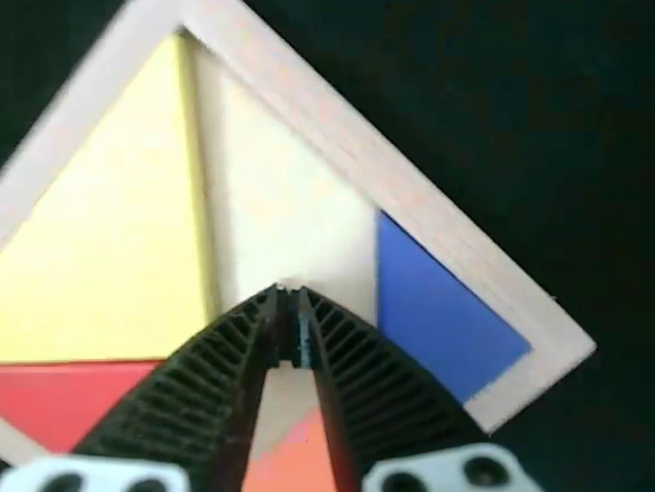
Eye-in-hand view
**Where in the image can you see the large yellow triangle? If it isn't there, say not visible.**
column 109, row 252

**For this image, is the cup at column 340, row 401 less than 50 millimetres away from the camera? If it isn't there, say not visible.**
not visible

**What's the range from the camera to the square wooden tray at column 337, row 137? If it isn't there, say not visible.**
about 116 millimetres

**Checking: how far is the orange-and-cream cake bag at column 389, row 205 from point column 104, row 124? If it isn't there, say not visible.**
not visible

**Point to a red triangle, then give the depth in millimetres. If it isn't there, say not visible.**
column 52, row 395, 139 millimetres

